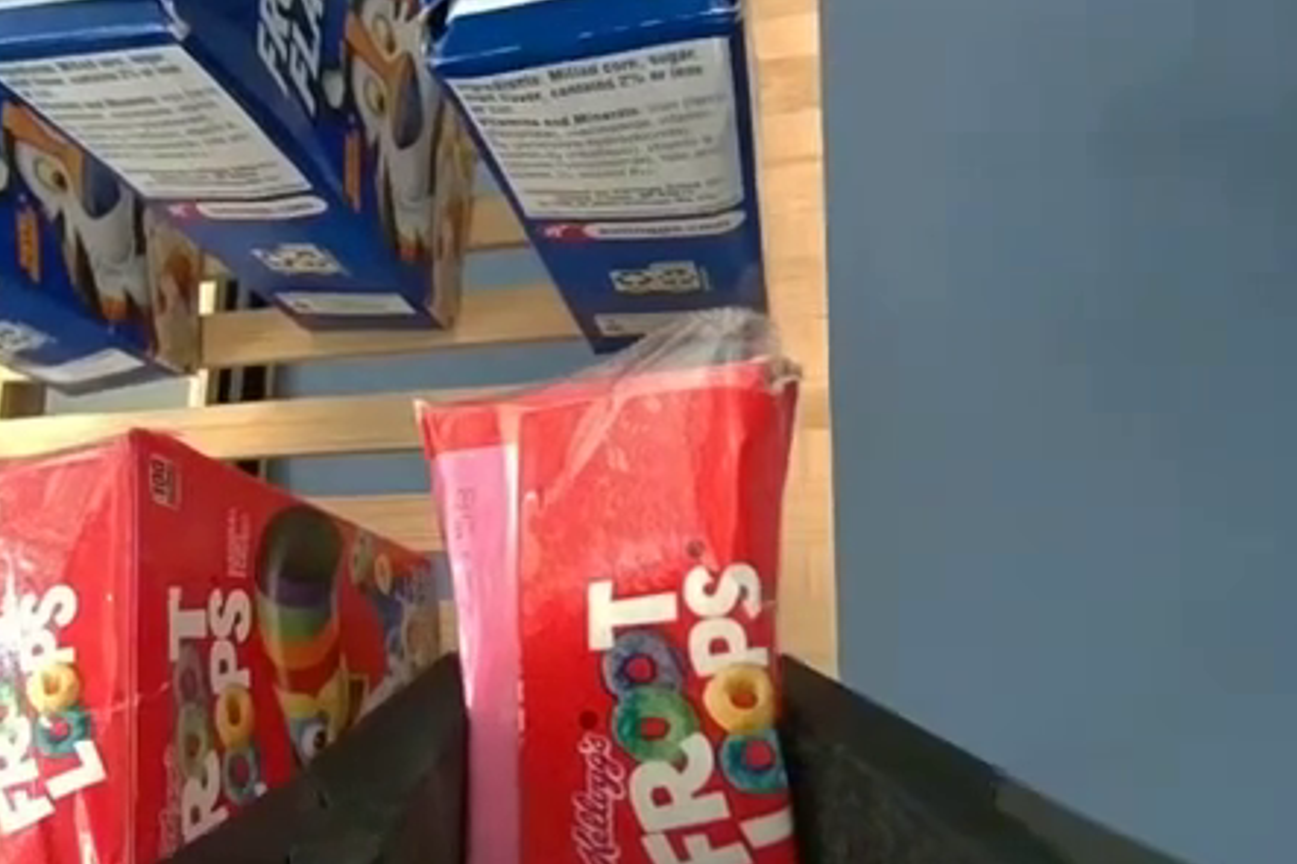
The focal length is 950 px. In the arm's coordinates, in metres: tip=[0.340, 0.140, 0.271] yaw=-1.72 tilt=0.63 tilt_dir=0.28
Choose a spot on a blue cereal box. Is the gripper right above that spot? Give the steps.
Blue cereal box: pixel (592, 77)
Going straight down, the gripper lands at: (619, 693)
Gap right in the image ≈ -0.001 m
Gap up in the image ≈ 0.081 m
Image right, in the arm's axes = (cos(yaw), sin(yaw)) = (cos(-1.72), sin(-1.72)) = (-0.149, -0.989)
Image up, in the arm's axes = (-sin(yaw), cos(yaw)) = (0.989, -0.149)
Move = gap right · image right + gap up · image up = -0.001 · (-0.149, -0.989) + 0.081 · (0.989, -0.149) = (0.080, -0.011) m
New position = tip + move = (0.340, 0.140) + (0.080, -0.011) = (0.420, 0.129) m
Distance to move = √(0.080² + (-0.011)²) = 0.081 m
Lined up (within 0.02 m)? 0.081 ≥ 0.02, so no
